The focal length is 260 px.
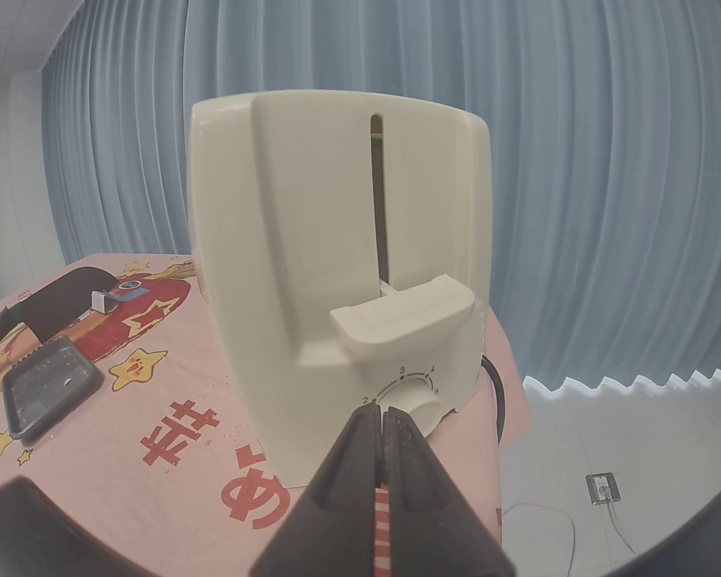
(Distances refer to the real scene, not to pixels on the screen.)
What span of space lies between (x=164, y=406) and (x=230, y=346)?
0.152 m

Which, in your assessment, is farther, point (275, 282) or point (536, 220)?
point (536, 220)

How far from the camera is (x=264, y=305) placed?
7.6cm

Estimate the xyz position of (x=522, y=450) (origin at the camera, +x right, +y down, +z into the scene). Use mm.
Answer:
(555, 583, 737)

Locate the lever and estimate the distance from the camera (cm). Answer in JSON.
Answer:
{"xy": [405, 315], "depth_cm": 8.9}

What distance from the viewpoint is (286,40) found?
0.669m

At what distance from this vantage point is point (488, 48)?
0.532 metres

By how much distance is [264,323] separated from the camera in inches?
3.04

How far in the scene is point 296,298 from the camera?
0.082 m

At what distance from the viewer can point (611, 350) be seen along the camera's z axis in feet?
2.571

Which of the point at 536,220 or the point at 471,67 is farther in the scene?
the point at 536,220

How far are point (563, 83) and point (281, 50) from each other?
92.6 cm

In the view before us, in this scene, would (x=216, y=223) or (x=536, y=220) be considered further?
(x=536, y=220)

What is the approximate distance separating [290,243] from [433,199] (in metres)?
0.058

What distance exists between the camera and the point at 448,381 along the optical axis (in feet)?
0.416

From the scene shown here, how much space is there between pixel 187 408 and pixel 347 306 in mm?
160

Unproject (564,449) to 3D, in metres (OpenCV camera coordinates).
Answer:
(0.713, 0.594, 0.688)

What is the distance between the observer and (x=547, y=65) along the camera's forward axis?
49.2 cm
